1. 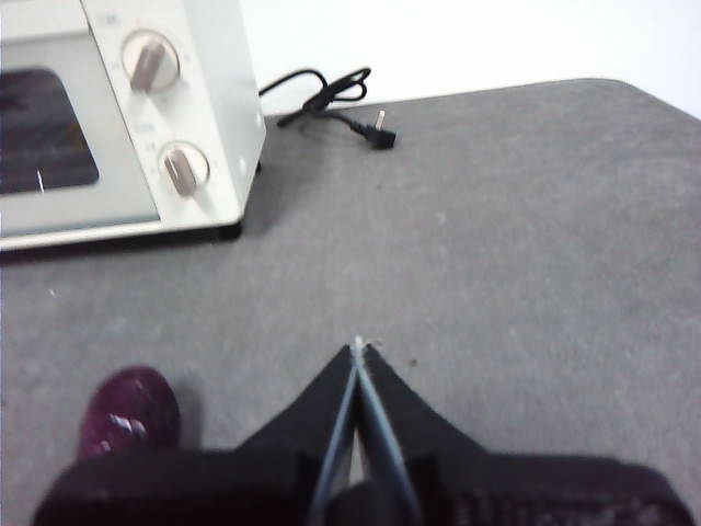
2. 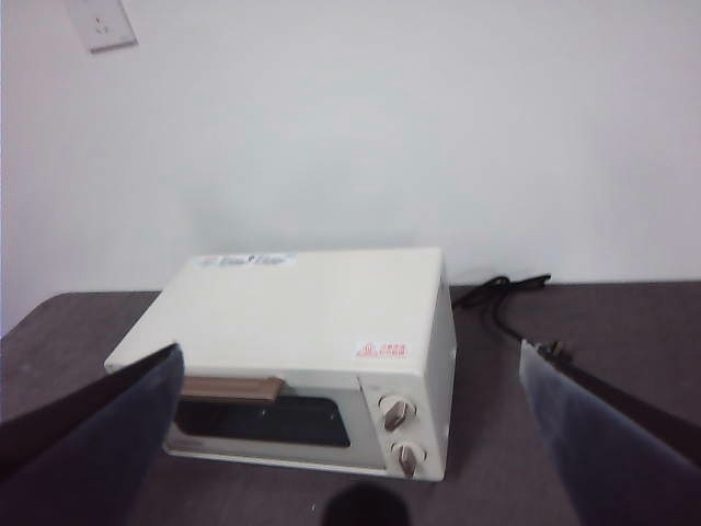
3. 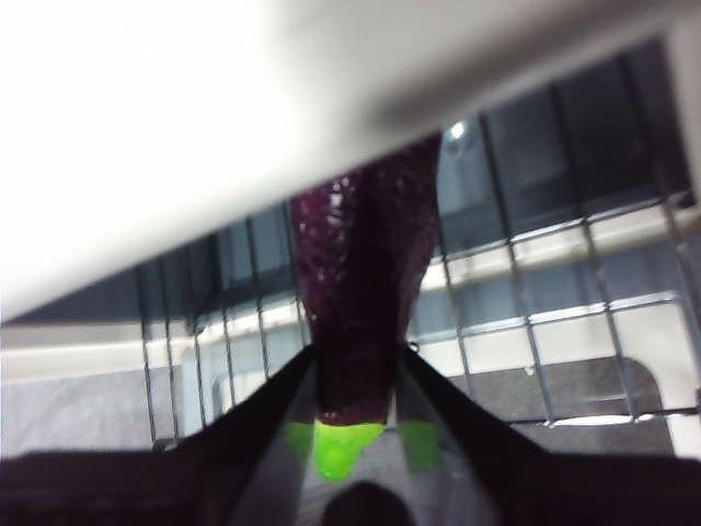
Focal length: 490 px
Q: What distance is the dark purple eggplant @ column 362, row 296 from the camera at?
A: 113 mm
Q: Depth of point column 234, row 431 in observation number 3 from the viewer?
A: 86 mm
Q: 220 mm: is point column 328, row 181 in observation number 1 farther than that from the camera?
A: yes
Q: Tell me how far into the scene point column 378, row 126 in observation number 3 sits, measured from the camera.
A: 81 mm
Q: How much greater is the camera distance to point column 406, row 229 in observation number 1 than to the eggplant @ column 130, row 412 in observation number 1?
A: 186 mm
